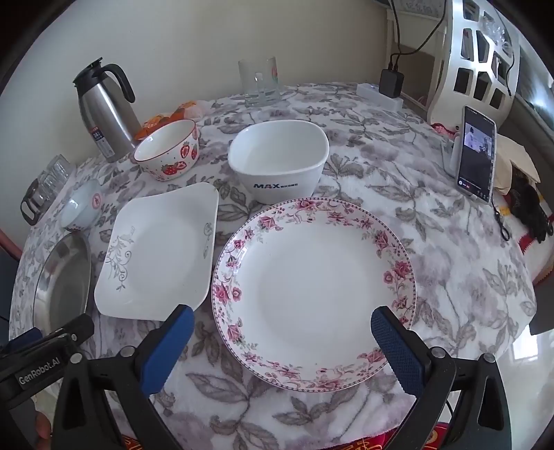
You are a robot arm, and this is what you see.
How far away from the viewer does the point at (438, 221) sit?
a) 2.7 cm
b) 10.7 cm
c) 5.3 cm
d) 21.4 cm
d)

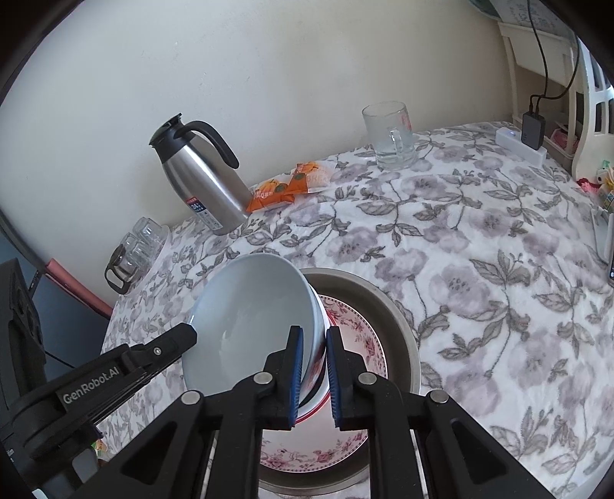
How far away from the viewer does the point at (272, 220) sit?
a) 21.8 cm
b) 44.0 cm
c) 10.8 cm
b)

